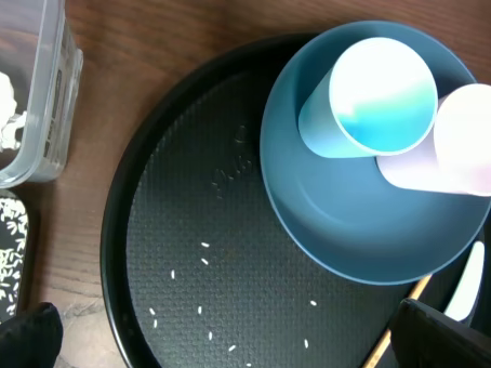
To be in line with the light-blue cup near column 368, row 114, the fingertips should slide 0.107 m right.
To be in line with the pink cup near column 468, row 160, the fingertips should slide 0.163 m right.
To be in line with the dark-blue plate near column 380, row 232, the fingertips should slide 0.133 m right.
To be in line with the round black tray near column 187, row 199, the fingertips should slide 0.032 m left.
